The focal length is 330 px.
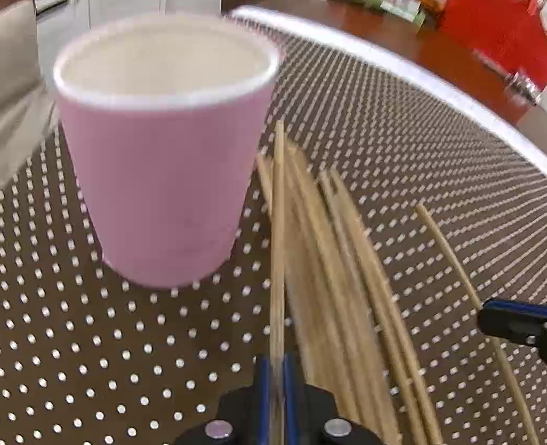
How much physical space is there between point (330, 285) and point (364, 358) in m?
0.040

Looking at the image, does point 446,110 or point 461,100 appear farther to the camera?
point 461,100

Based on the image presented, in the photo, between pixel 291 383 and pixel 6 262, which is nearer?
pixel 291 383

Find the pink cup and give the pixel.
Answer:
(163, 165)

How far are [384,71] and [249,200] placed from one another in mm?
303

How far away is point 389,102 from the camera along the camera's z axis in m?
0.314

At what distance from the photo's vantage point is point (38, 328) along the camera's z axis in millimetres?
116

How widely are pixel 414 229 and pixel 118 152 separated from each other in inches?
7.22

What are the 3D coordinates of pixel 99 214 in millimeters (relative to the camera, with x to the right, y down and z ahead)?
(-65, -5, 112)

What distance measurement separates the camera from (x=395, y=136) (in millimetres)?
270

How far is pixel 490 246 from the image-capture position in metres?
0.218

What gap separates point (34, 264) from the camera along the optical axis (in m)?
0.134

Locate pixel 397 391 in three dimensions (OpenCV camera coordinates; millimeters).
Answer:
(62, 80, 136)

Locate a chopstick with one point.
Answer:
[279, 245]

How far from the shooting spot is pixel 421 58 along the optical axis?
48.0 cm

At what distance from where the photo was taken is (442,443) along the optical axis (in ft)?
0.389

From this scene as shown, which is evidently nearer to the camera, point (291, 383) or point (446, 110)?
point (291, 383)

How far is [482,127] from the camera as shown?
1.202 ft
